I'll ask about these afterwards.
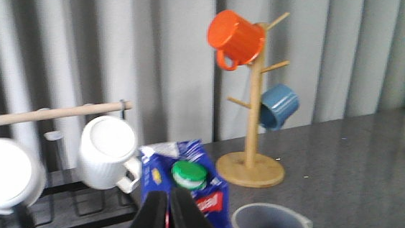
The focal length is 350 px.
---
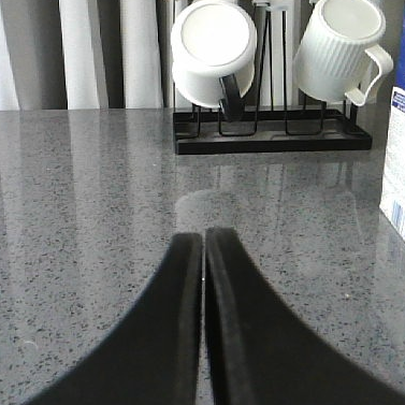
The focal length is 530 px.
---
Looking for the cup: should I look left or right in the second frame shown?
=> right
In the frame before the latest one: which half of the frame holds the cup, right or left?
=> left
